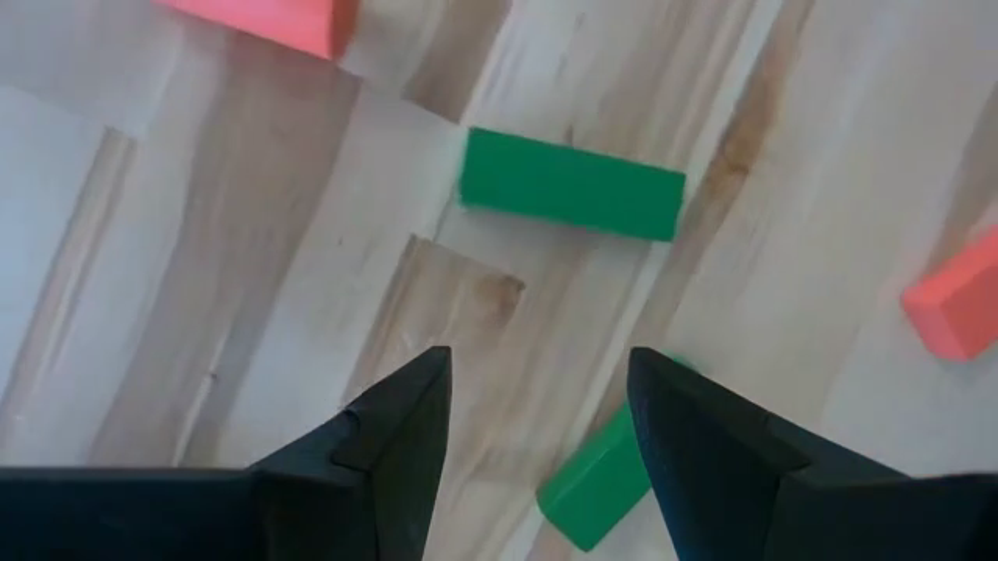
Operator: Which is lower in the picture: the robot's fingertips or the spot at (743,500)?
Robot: The spot at (743,500) is lower in the picture.
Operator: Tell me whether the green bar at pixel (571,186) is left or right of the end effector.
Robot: The answer is right.
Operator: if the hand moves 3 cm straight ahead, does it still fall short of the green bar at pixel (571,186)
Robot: Yes
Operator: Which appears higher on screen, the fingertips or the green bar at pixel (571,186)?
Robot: In the image, the green bar at pixel (571,186) appears higher than the fingertips.
